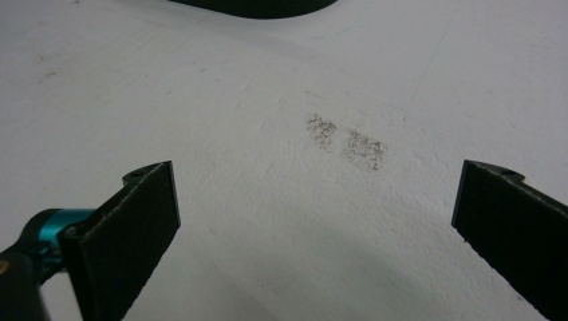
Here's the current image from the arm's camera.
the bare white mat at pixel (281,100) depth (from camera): 19 cm.
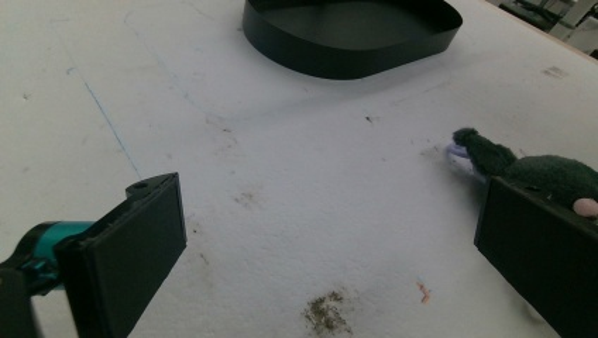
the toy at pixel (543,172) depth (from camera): 17 cm.
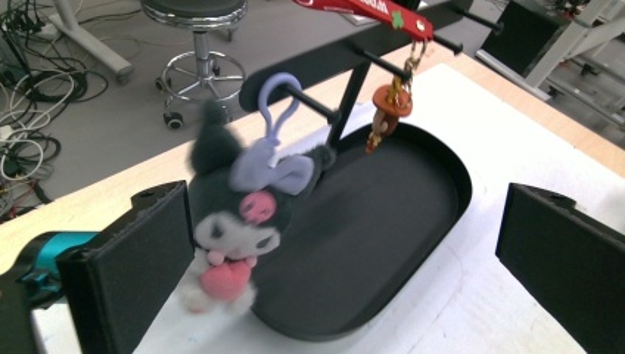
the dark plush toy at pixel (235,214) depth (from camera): 17 cm.
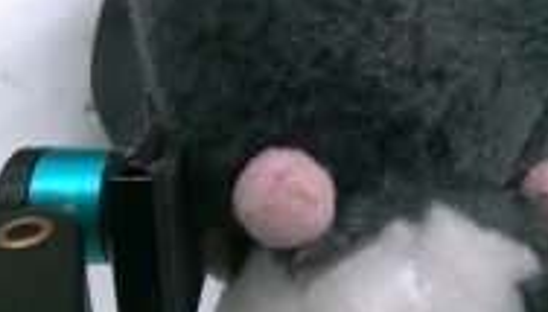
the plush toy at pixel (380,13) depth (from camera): 7 cm.
